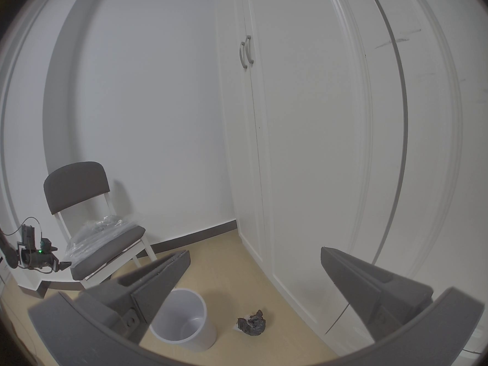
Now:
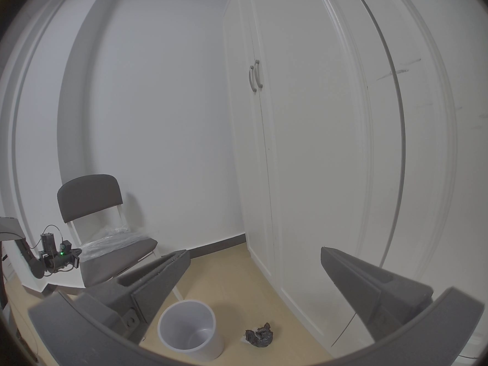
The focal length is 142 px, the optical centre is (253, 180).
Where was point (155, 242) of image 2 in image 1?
[143, 229]
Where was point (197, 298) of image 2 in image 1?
[188, 286]
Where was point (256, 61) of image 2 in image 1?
[248, 36]
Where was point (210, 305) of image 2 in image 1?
[200, 294]
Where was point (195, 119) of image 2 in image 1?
[183, 101]
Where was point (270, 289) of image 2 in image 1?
[261, 276]
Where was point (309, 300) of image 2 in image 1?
[301, 287]
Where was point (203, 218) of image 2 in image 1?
[192, 204]
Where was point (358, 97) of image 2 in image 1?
[356, 67]
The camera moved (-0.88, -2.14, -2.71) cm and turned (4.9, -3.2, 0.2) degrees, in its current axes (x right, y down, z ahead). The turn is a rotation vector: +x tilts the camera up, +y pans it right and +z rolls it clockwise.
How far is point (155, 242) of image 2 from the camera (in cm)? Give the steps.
Match in image 1: (143, 229)
Lens distortion: too large to triangulate
Depth by eye ≈ 55.7 cm
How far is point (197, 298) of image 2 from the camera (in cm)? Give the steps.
Match in image 1: (188, 286)
Lens distortion: too large to triangulate
Depth by eye ≈ 66.0 cm
